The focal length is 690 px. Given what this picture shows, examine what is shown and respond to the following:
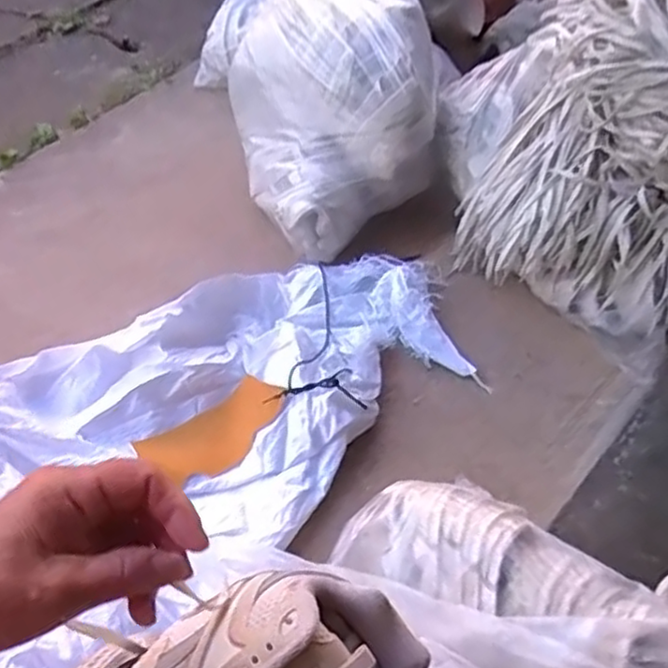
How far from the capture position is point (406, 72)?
1.17m

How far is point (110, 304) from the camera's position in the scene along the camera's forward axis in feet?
3.70

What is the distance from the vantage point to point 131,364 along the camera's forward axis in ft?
3.26

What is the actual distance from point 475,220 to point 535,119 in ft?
0.53

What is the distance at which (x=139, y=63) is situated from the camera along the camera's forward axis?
1.86 m

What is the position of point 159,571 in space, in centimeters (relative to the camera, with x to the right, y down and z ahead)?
(-7.8, 10.7, 28.6)

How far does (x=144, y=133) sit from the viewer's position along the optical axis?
59.38 inches

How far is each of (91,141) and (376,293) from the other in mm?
758

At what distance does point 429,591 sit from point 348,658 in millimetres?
412

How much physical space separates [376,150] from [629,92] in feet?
1.13

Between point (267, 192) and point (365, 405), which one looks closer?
point (365, 405)

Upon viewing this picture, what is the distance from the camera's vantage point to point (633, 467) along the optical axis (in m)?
0.96

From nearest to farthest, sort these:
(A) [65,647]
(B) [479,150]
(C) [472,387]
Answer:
(A) [65,647]
(C) [472,387]
(B) [479,150]

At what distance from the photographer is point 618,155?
110.6 centimetres

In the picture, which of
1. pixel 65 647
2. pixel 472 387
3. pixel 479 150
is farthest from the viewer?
pixel 479 150

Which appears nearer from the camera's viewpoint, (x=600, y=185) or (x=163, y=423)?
(x=163, y=423)

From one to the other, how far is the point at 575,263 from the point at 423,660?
842 mm

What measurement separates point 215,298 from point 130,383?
193mm

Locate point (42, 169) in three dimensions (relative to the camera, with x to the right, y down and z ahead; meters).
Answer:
(-0.604, -0.327, 1.426)

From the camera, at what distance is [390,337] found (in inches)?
42.53

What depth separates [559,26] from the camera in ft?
4.11

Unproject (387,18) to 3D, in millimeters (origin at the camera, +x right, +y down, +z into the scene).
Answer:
(70, -481, 1237)

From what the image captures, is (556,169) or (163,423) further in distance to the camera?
(556,169)
